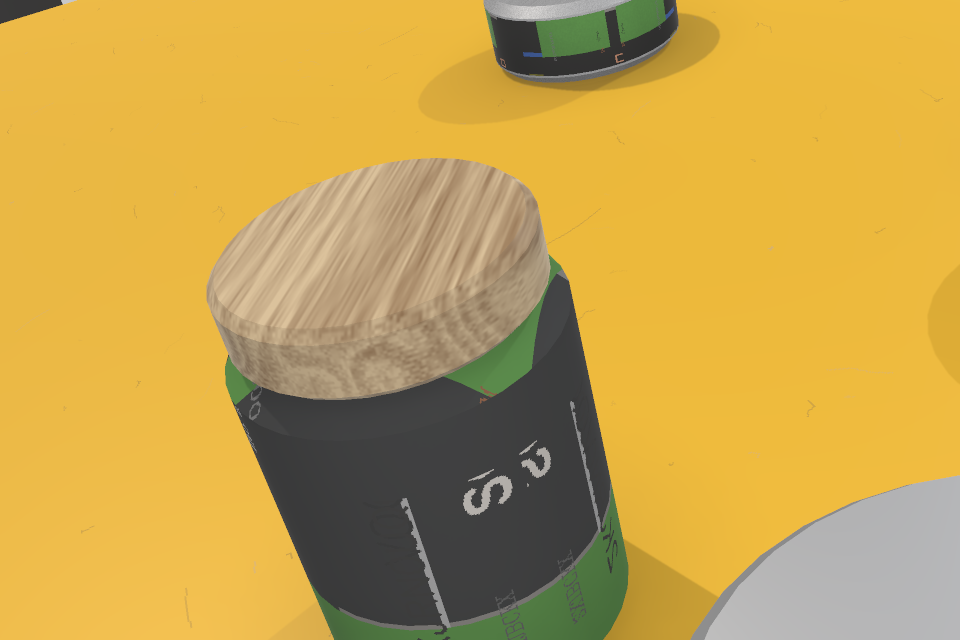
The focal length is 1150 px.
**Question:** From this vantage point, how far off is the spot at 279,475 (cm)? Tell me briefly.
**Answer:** The range from the camera to the spot at 279,475 is 21.0 centimeters.

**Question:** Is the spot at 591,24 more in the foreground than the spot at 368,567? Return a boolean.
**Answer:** False

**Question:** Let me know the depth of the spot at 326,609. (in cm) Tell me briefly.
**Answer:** The estimated depth of the spot at 326,609 from the camera is 23.5 centimeters.

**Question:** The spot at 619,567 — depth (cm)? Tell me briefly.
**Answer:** From the viewpoint of this photo, the spot at 619,567 is 24.3 centimeters away.

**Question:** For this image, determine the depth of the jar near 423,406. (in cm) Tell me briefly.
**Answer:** From the lens, the jar near 423,406 is about 19.3 centimeters away.

